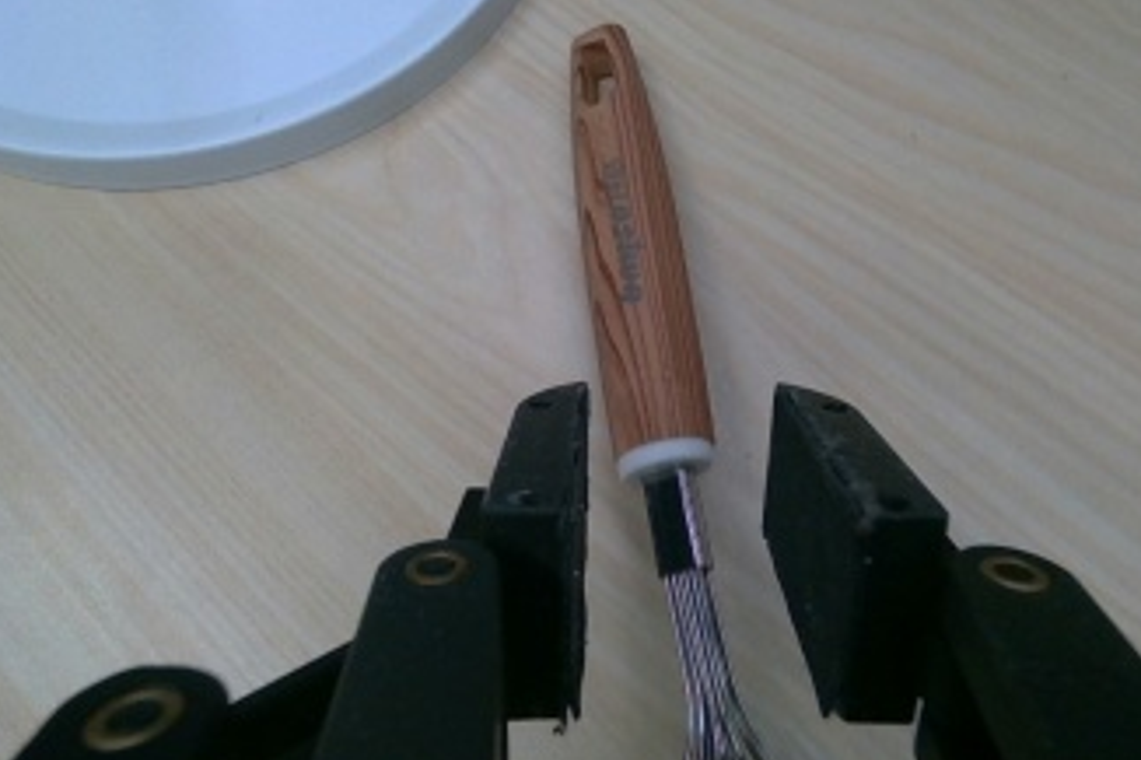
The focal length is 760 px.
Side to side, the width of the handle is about 2.1 centimetres.
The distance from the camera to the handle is 15.7 centimetres.
